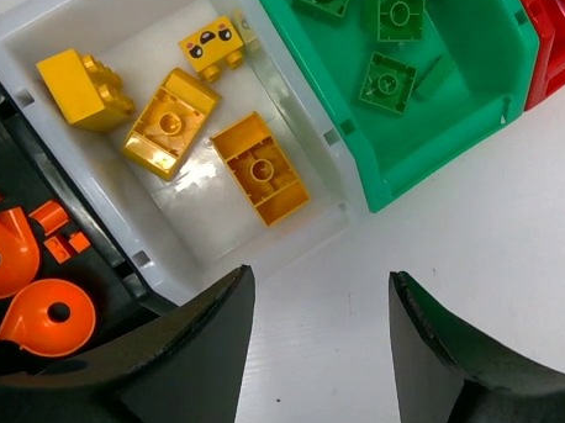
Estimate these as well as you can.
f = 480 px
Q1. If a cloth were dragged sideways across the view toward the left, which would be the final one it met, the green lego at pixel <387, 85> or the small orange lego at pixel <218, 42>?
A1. the small orange lego

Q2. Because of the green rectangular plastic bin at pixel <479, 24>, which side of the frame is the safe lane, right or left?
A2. left

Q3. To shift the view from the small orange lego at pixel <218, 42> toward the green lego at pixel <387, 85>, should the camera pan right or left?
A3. right

